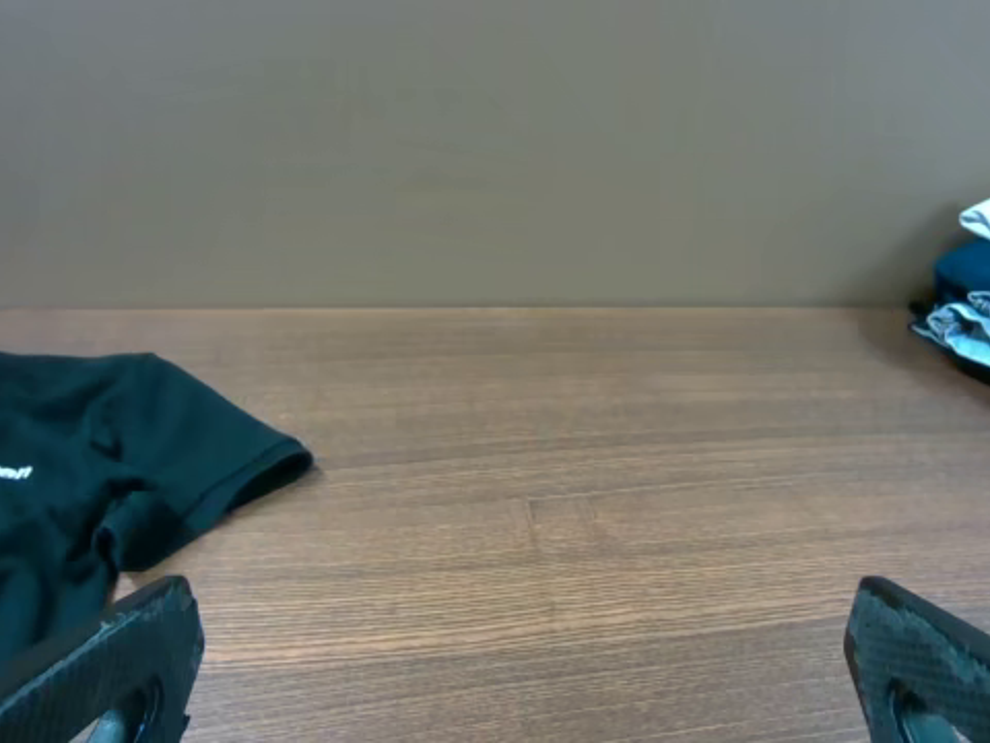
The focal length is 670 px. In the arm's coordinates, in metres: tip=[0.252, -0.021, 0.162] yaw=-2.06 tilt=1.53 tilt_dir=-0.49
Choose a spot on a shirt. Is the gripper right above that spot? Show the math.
Shirt: pixel (13, 496)
Where the gripper would land: below the picture
Error right in the picture ≈ -0.255 m
Error up in the picture ≈ 0.202 m
Picture right, in the arm's axes = (cos(yaw), sin(yaw)) = (cos(-2.06), sin(-2.06)) = (-0.470, -0.883)
Picture up, in the arm's axes = (-sin(yaw), cos(yaw)) = (0.883, -0.470)
Move = error right · picture right + error up · picture up = -0.255 · (-0.470, -0.883) + 0.202 · (0.883, -0.470) = (0.298, 0.130) m
Target = tip + move = (0.252, -0.021) + (0.298, 0.130) = (0.550, 0.109) m
Distance to move = √(0.298² + 0.130²) = 0.325 m
Lined up (within 0.02 m)? 0.325 ≥ 0.02, so no
